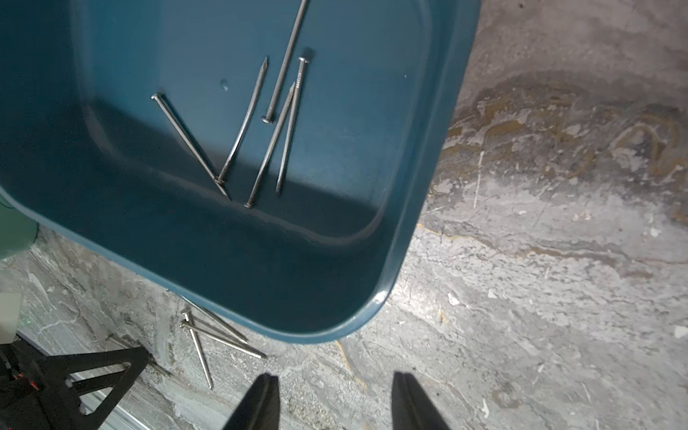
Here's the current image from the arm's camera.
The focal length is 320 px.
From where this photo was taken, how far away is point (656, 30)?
around 0.135 m

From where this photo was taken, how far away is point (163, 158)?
around 0.227 m

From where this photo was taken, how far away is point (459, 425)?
around 0.225 m

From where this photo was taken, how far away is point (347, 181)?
around 0.191 m

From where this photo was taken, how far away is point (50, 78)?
around 0.211 m

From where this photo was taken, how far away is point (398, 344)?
around 0.228 m

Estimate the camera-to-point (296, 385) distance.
around 0.259 m

